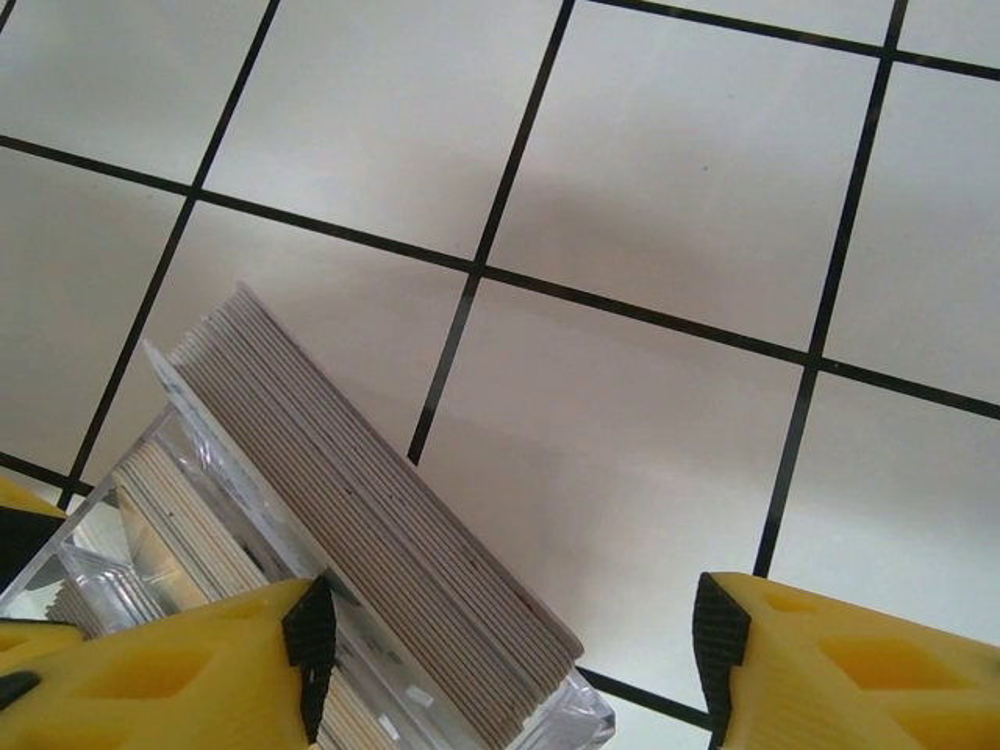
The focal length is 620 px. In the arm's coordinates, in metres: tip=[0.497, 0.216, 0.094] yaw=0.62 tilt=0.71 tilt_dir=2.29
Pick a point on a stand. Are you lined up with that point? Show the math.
Stand: at (372, 524)
Where the gripper would land, going straight down: (513, 609)
Offset right in the picture ≈ -0.021 m
Offset up in the picture ≈ 0.012 m
Picture right, in the arm's axes = (cos(yaw), sin(yaw)) = (cos(0.62), sin(0.62)) = (0.814, 0.581)
Picture up, in the arm's axes = (-sin(yaw), cos(yaw)) = (-0.581, 0.814)
Move = offset right * picture right + offset up * picture up = -0.021 * (0.814, 0.581) + 0.012 * (-0.581, 0.814) = (-0.024, -0.002) m
Goal = tip + move = (0.497, 0.216) + (-0.024, -0.002) = (0.473, 0.214) m
Length of the move = sqrt((-0.024)^2 + (-0.002)^2) = 0.024 m
Lined up (within 0.02 m)? 0.024 >= 0.02, so no
